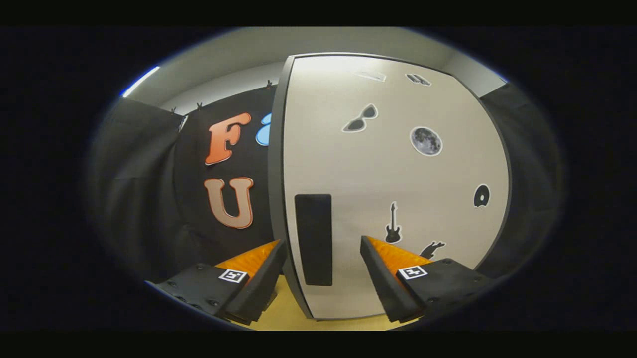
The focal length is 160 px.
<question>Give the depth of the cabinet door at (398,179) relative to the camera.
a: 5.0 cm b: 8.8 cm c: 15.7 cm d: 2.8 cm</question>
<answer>c</answer>
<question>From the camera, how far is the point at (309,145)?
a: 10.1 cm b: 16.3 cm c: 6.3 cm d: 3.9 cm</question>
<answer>b</answer>
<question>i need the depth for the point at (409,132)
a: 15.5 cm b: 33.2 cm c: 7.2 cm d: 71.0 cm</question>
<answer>a</answer>
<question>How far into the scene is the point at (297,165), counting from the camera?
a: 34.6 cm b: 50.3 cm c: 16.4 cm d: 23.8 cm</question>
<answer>c</answer>
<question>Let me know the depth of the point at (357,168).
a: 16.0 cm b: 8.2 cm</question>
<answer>a</answer>
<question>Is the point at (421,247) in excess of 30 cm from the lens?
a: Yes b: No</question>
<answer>b</answer>
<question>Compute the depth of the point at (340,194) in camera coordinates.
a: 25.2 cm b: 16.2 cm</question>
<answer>b</answer>
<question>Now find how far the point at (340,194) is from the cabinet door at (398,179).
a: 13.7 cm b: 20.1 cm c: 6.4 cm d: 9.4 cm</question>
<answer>c</answer>
